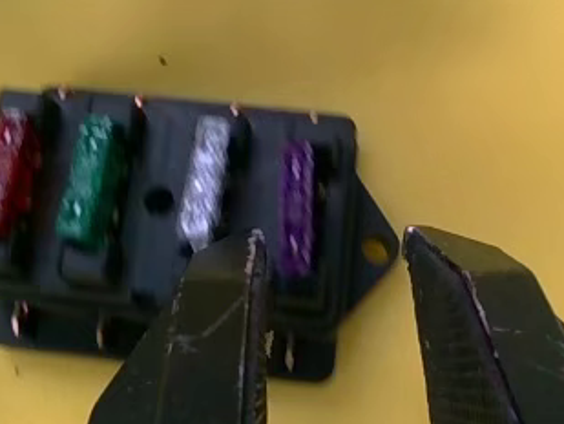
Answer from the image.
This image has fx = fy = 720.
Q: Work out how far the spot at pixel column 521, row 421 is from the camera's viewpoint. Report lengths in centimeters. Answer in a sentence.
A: The z-distance from the camera to the spot at pixel column 521, row 421 is 6.2 centimeters.
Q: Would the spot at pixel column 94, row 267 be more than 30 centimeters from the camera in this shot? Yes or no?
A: no
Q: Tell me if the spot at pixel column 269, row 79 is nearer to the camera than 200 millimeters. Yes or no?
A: yes
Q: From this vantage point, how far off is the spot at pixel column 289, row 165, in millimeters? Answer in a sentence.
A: The spot at pixel column 289, row 165 has a depth from the camera of 129 millimeters.
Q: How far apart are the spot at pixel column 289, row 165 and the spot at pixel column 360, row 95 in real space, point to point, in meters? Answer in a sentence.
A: The distance of the spot at pixel column 289, row 165 from the spot at pixel column 360, row 95 is about 0.035 meters.
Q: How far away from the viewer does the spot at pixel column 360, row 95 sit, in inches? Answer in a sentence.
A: The camera sees the spot at pixel column 360, row 95 at a depth of 6.1 inches.
